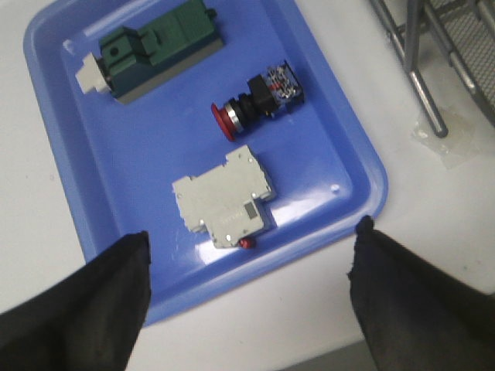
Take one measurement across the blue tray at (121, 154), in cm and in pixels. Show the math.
Real size ≈ 25.9 cm
Opposite edges: (62, 182), (325, 62)
Size in the image = √((325 − 62)² + (182 − 62)²) = 289 px
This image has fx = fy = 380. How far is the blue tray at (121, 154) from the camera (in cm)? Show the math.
Distance from the camera = focal length × real size / size in the image = 380 × 25.9 / 289 = 34.1 cm
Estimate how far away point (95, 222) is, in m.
0.345
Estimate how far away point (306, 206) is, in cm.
32.1
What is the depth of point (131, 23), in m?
0.403
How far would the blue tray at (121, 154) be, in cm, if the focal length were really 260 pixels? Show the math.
Distance from the camera = focal length × real size / size in the image = 260 × 25.9 / 289 = 23.3 cm
